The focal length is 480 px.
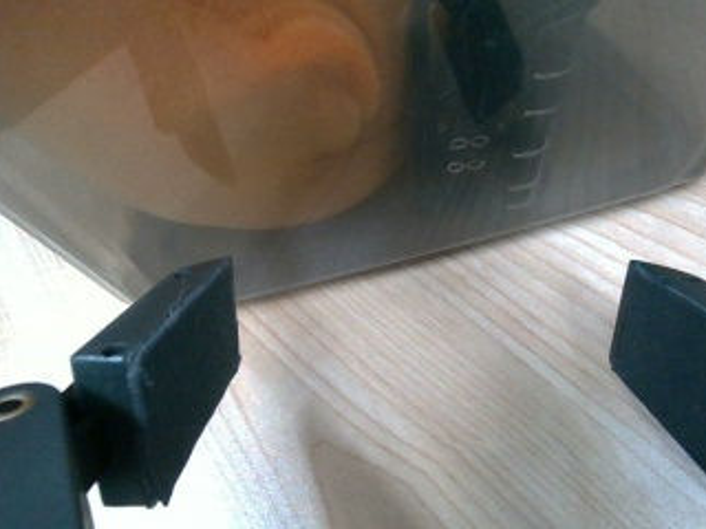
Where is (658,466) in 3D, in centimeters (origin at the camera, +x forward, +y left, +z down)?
(10.0, -6.6, 4.4)

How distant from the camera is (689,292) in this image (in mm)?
76

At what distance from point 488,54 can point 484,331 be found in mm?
69

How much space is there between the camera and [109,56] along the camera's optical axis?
74mm

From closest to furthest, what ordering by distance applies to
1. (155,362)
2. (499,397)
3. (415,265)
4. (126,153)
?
(155,362), (126,153), (499,397), (415,265)

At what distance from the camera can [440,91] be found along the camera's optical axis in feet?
0.304

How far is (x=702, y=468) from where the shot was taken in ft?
0.233

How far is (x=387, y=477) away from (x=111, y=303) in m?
0.100

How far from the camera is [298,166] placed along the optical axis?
0.329 feet

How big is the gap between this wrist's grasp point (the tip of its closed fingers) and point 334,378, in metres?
0.031

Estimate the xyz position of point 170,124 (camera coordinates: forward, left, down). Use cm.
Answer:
(8.6, 3.2, -2.5)

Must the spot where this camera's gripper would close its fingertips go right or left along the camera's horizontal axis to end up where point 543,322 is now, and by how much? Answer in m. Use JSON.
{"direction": "right", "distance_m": 0.036}

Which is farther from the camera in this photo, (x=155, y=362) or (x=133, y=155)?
(x=133, y=155)

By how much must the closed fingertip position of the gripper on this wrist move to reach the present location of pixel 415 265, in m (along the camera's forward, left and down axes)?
(0.030, -0.004, -0.008)

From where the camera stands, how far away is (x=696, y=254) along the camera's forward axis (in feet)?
0.423

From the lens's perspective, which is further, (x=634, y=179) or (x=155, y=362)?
(x=634, y=179)

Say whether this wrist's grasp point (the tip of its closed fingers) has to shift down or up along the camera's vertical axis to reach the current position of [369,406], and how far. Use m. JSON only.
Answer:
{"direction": "down", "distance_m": 0.027}

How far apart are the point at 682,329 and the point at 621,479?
1.72 inches

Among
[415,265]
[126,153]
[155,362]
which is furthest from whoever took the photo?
[415,265]

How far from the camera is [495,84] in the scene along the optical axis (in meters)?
0.094

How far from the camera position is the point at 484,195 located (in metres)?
0.121

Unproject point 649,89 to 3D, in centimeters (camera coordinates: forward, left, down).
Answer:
(10.4, -6.7, -4.0)

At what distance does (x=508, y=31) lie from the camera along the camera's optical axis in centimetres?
8.5

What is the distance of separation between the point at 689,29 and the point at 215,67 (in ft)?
0.306

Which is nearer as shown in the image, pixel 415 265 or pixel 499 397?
pixel 499 397

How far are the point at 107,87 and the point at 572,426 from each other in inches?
4.55

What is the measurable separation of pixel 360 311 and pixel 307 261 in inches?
0.84
